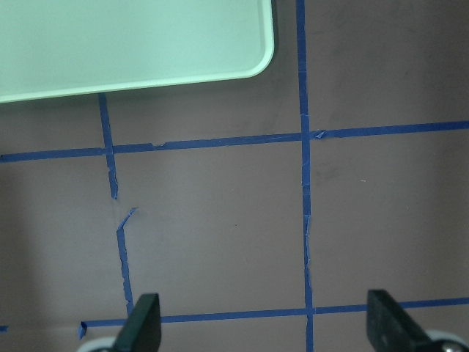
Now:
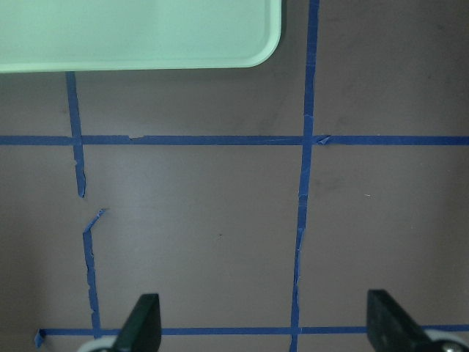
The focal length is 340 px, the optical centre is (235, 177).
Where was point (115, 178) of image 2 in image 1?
[142, 181]
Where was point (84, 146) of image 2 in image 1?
[115, 155]
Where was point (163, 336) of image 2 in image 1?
[191, 323]
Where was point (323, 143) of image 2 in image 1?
[319, 137]
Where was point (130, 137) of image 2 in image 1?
[154, 144]
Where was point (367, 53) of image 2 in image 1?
[350, 57]
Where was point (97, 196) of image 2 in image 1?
[127, 197]
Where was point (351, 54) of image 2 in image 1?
[336, 59]
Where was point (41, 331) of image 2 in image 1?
[82, 323]
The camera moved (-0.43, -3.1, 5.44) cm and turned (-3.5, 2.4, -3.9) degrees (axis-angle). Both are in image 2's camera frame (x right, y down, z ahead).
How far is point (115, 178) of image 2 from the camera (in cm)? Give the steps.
Same point in image 1: (142, 181)
Lens distortion: small
With the camera's turn undone = (142, 181) rotated by (3.5, -2.4, 3.9) degrees = (127, 153)
Disparity in y = 153 - 178 = -25 px
Pixels from centre = 153 - 177 = -24 px
Depth = (focal length * move down - pixels from centre * move ahead) / disparity = (340 * (-3.1) - (-24) * 5.44) / (-25) = (-1054 - (-130.56)) / (-25) = -923.44 / (-25) = 36.9 cm
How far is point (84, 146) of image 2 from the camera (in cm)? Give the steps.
Same point in image 1: (115, 155)
Lens distortion: small
With the camera's turn undone = (115, 155) rotated by (3.5, -2.4, 3.9) degrees = (100, 125)
Disparity in y = 125 - 146 = -21 px
Pixels from centre = 125 - 177 = -52 px
Depth = (focal length * move down - pixels from centre * move ahead) / disparity = (340 * (-3.1) - (-52) * 5.44) / (-21) = (-1054 - (-282.88)) / (-21) = -771.12 / (-21) = 36.7 cm
